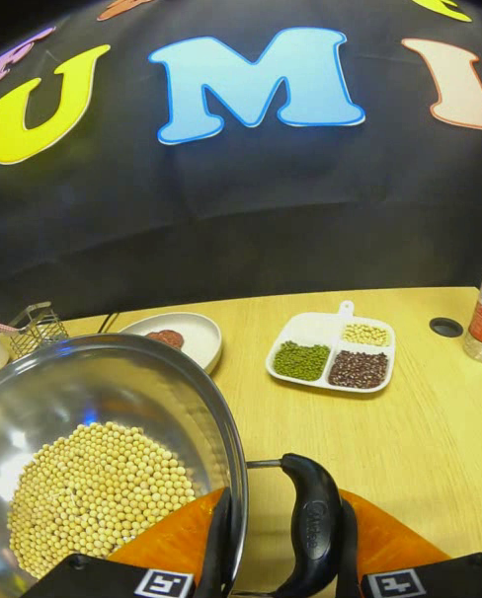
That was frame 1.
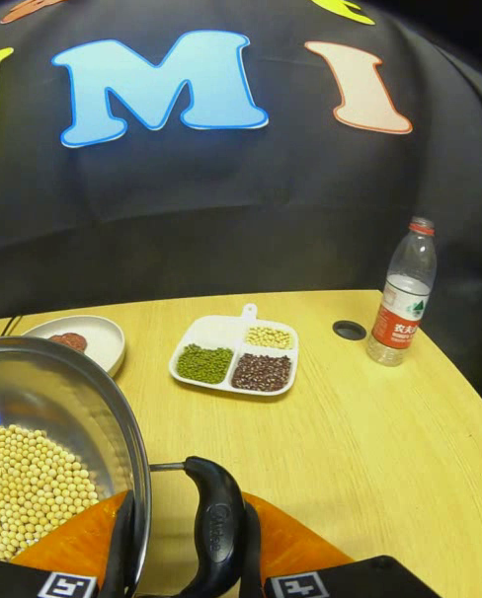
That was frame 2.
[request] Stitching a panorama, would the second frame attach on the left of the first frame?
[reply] No
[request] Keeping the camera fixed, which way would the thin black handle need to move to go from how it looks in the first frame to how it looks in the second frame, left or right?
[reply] Left
